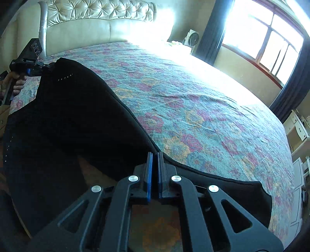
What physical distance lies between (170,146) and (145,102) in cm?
18.0

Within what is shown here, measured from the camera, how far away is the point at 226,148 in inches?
13.60

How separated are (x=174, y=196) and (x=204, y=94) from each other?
0.580 m

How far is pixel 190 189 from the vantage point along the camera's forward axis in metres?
0.065

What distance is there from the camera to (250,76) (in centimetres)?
185.2

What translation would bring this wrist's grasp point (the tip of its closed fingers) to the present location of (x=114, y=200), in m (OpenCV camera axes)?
(-0.025, 0.006, -0.074)

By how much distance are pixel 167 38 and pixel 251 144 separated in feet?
5.757

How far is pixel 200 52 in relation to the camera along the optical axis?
7.257ft

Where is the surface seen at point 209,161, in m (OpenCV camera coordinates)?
(0.148, 0.097, 0.294)

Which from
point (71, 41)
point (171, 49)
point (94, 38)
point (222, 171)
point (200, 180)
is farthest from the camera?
point (171, 49)

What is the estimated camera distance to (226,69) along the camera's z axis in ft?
7.095

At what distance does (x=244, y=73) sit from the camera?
6.260 feet

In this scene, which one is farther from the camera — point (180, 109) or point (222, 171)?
point (180, 109)

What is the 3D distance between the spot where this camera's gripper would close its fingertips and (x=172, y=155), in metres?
0.162

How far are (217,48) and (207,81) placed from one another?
211.7 cm

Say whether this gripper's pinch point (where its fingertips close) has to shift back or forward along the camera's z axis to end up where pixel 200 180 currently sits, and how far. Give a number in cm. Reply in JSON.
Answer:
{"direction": "forward", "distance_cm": 2.5}

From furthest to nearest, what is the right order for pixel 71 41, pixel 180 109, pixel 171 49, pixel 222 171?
pixel 171 49
pixel 71 41
pixel 180 109
pixel 222 171

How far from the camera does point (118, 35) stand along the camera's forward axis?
0.897 m

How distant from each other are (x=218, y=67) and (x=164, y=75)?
2.473 meters

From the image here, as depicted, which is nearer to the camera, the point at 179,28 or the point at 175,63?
the point at 175,63

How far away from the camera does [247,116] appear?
559 mm

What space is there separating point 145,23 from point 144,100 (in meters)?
1.285

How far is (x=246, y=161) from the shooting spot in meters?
0.323

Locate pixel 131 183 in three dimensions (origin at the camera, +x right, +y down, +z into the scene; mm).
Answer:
(-16, 38, 72)

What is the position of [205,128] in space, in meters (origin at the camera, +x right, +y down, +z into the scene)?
(0.171, 0.009, 0.381)

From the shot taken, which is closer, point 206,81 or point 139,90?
point 139,90

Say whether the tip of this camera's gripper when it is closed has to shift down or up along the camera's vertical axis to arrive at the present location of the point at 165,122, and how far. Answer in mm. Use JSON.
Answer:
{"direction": "up", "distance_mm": 49}
